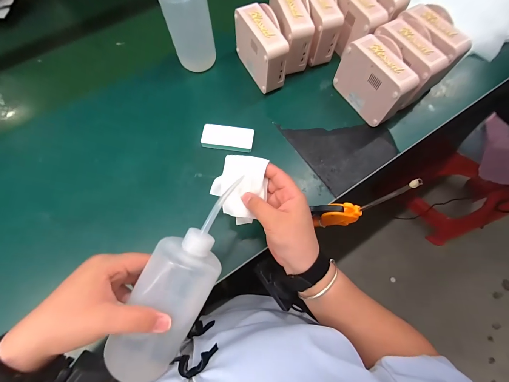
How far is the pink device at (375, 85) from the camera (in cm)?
42.8
